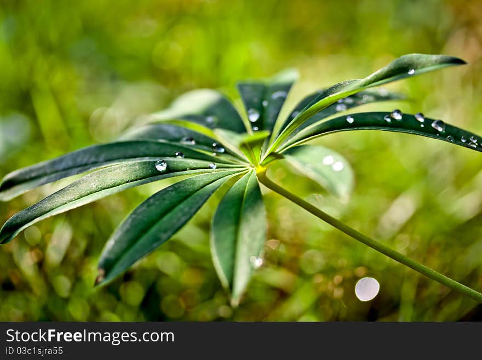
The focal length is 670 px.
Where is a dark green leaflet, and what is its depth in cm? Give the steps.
Position in the image: (368, 81)
Edges: (269, 149), (458, 58)
Span in the image = sqrt((458 - 269)^2 + (149 - 58)^2) = 210 px
Actual span: about 5.8 cm
Depth = focal length * actual span / span in the image = 670 * 5.8 / 210 = 18.5 cm
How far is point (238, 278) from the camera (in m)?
0.15
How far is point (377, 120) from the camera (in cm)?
19.8
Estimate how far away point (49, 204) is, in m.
0.18
